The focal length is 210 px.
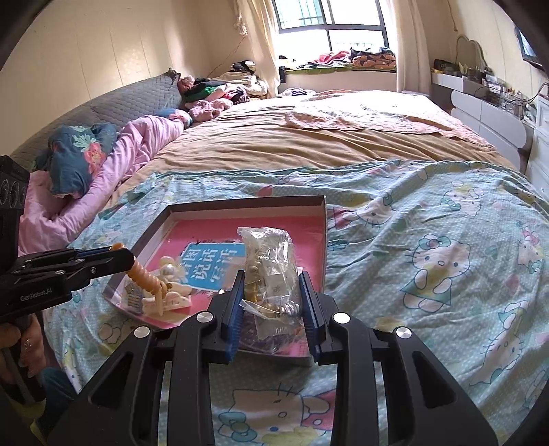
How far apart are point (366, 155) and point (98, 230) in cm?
76.2

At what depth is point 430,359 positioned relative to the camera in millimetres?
45

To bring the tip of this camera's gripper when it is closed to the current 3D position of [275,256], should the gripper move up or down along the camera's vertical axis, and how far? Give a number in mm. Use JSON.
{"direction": "up", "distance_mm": 20}

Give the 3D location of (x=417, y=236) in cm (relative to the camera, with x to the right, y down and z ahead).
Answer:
(19.6, 1.4, 23.5)

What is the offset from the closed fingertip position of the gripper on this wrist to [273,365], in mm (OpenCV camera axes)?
(0, 100, 44)

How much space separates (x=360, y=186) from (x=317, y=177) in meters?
0.09

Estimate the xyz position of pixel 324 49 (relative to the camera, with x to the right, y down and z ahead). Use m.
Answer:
(0.768, -2.580, 2.208)

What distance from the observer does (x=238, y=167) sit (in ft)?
1.79

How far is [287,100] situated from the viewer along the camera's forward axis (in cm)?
127.5

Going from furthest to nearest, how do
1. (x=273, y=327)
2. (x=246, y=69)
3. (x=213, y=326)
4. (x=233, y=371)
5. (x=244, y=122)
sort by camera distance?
(x=246, y=69)
(x=244, y=122)
(x=233, y=371)
(x=273, y=327)
(x=213, y=326)

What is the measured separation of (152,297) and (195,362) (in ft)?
0.69

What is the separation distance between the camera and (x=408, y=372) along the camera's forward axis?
0.04 metres

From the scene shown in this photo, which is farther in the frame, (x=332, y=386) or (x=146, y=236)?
(x=146, y=236)

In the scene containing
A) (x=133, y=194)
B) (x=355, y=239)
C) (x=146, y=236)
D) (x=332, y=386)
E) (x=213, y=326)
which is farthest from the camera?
(x=133, y=194)

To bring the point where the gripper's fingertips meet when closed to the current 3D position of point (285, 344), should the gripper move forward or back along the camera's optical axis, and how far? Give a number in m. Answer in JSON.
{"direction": "forward", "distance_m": 0.036}

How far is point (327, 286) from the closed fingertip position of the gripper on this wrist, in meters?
0.12

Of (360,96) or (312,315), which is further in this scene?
(360,96)

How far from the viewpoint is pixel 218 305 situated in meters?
0.09

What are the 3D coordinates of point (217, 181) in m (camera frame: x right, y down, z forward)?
(-0.135, -0.111, 0.503)

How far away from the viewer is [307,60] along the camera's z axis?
88.83 inches

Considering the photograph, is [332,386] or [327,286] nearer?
[332,386]

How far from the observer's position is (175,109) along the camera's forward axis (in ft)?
3.94

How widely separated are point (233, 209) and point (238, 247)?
8.1 cm

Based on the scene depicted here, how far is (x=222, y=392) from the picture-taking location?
15.4 cm

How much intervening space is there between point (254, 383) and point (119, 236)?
0.47 metres

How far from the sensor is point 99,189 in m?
0.58

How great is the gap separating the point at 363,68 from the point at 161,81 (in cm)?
230.3
